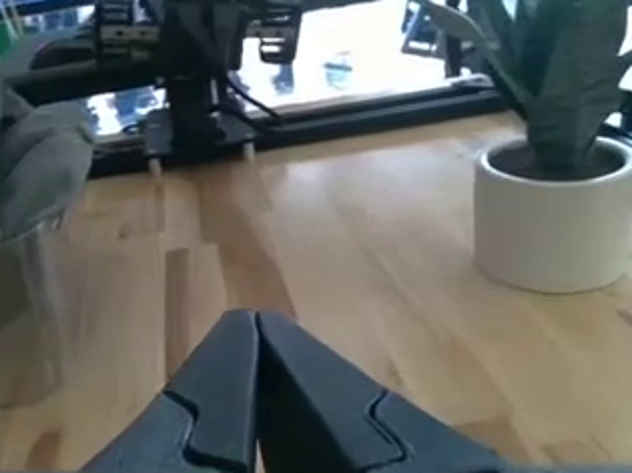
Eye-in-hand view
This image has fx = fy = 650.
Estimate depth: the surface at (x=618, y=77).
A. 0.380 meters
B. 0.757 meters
A.
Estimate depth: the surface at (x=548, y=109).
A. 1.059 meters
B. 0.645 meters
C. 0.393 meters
C.
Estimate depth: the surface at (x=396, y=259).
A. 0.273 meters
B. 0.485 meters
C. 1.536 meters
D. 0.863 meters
B.
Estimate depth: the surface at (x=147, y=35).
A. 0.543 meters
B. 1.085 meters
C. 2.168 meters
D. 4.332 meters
A.
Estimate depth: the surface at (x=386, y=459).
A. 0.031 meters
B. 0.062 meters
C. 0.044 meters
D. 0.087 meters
B.
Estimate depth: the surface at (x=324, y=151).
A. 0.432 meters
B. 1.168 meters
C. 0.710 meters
C.
